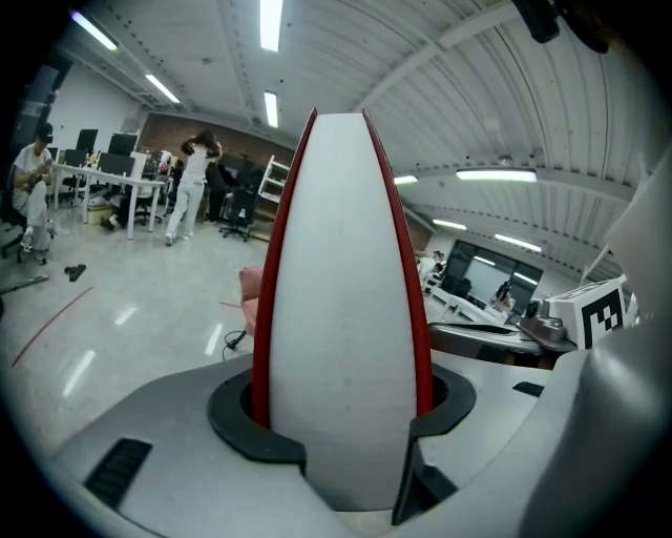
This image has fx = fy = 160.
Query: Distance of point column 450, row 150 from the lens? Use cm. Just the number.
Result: 189
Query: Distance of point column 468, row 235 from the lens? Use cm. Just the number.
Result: 496
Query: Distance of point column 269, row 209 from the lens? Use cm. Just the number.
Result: 356
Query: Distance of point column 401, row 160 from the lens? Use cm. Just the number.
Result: 290
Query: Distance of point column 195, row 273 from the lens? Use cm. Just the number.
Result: 135
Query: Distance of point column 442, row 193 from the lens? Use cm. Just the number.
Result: 344
